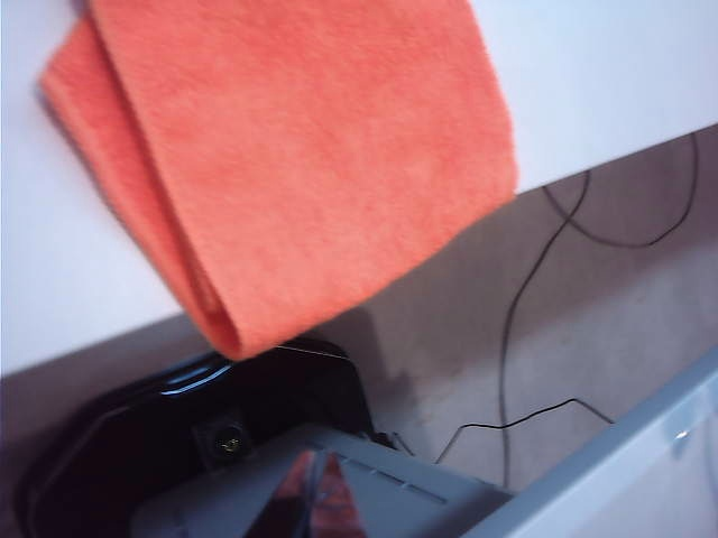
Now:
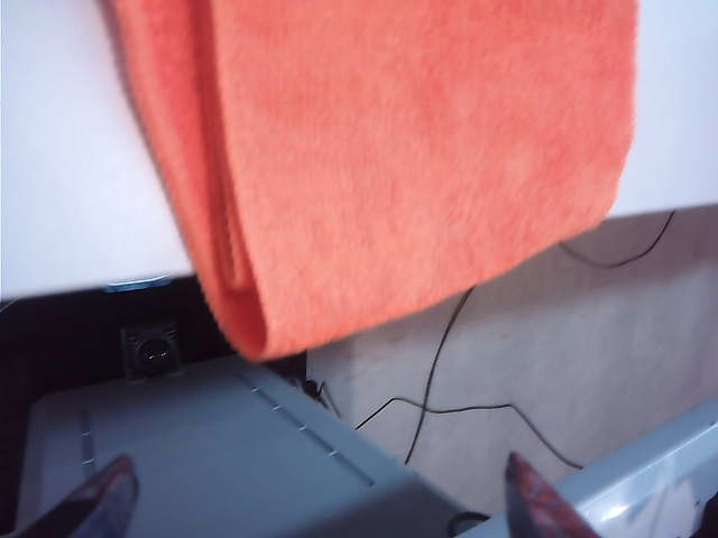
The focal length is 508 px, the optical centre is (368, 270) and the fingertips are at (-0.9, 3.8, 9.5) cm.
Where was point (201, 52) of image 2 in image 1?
[147, 162]
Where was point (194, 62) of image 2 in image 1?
[144, 169]
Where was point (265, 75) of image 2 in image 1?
[193, 163]
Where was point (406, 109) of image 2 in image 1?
[309, 155]
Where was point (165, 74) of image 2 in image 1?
[127, 183]
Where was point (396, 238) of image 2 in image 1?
[330, 247]
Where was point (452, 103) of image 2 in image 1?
[345, 141]
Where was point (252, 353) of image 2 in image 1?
[234, 355]
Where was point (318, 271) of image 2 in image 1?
[270, 283]
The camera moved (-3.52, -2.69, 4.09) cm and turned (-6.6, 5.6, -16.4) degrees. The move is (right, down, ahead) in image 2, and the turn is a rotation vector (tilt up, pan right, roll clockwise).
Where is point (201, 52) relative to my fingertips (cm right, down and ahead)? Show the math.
Match in image 1: (147, 162)
Lens distortion: small
Corrected for the turn = (147, 162) rotated by (6.6, -5.6, 16.4) degrees = (128, 21)
Parallax in x = 128 − 201 = -73 px
Pixels from centre = 128 − 368 = -240 px
Depth = (focal length × move right − pixels from centre × move ahead) / parallax = (508 × (-3.52) − (-240) × 4.09) / (-73) = (-1788.16 − (-981.6)) / (-73) = -806.56 / (-73) = 11.0 cm
Right of the camera = (x − centre x) × depth / focal length = (201 − 368) × 11.0 / 508 = -3.6 cm
Down from the camera = (y − centre y) × depth / focal length = (52 − 270) × 11.0 / 508 = -4.7 cm
Offset = (right, down, depth) − fingertips = (-3.6, -4.7, 11.0) − (-0.9, 3.8, 9.5) = (-2.7, -8.5, 1.5) cm
Would closing now pinch that exact spot? no
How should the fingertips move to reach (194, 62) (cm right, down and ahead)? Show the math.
Match in image 1: (144, 169)
Lens distortion: small
Corrected for the turn = (144, 169) rotated by (6.6, -5.6, 16.4) degrees = (123, 28)
Parallax in x = 123 − 194 = -71 px
Pixels from centre = 123 − 368 = -245 px
Depth = (focal length × move right − pixels from centre × move ahead) / parallax = (508 × (-3.52) − (-245) × 4.09) / (-71) = (-1788.16 − (-1002.05)) / (-71) = -786.11 / (-71) = 11.1 cm
Right of the camera = (x − centre x) × depth / focal length = (194 − 368) × 11.1 / 508 = -3.8 cm
Down from the camera = (y − centre y) × depth / focal length = (62 − 270) × 11.1 / 508 = -4.5 cm
Offset = (right, down, depth) − fingertips = (-3.8, -4.5, 11.1) − (-0.9, 3.8, 9.5) = (-2.9, -8.3, 1.6) cm
Would closing now pinch that exact spot? no
